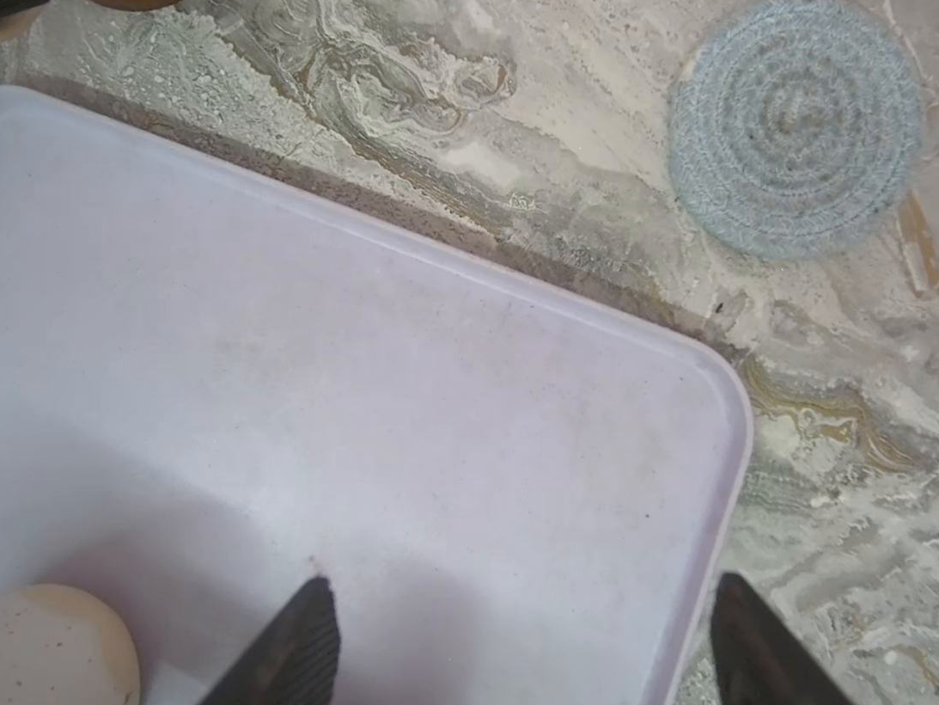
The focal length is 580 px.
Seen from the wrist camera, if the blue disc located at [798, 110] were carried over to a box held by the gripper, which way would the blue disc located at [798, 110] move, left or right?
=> left
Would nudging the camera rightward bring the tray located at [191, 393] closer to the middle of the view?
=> no
